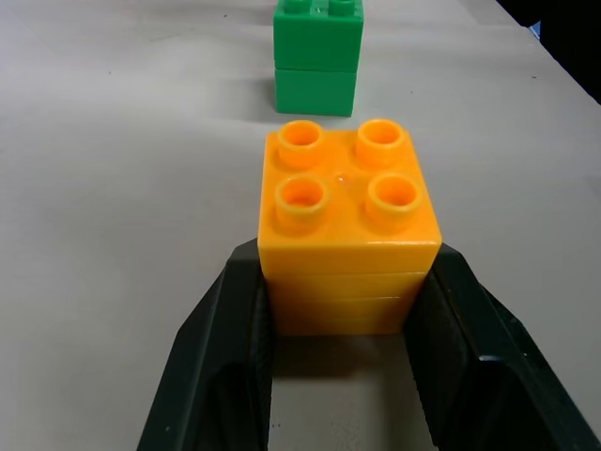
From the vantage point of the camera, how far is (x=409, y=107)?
0.15m

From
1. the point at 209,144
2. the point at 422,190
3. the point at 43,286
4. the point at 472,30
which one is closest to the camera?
the point at 422,190

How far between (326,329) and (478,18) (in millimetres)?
220

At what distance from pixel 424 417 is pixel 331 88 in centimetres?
11.3

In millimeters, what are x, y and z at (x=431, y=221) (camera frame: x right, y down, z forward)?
(24, -1, 68)

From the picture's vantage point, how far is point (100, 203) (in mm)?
115

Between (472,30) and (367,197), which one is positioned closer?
(367,197)

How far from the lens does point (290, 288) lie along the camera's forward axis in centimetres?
7.3

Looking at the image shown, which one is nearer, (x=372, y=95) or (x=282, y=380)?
(x=282, y=380)

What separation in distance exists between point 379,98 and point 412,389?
0.386 feet

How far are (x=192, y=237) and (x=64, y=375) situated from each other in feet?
0.14

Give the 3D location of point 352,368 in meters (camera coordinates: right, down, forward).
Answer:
(0.011, 0.030, 0.078)

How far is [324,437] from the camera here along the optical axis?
0.07 metres

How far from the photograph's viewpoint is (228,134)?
0.14 metres

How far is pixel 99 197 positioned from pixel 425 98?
13.0cm

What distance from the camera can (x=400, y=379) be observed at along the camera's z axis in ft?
0.26

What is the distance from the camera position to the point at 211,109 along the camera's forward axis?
0.15 metres

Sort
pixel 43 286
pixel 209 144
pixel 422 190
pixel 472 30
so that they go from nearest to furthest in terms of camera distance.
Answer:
pixel 422 190 → pixel 43 286 → pixel 209 144 → pixel 472 30

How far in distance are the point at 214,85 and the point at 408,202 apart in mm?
122

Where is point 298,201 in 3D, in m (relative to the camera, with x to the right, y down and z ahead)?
(-0.001, -0.005, 0.072)

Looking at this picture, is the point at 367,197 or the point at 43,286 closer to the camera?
the point at 367,197

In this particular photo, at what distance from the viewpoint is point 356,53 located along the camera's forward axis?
0.13m

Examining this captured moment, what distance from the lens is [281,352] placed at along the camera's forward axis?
0.08 m
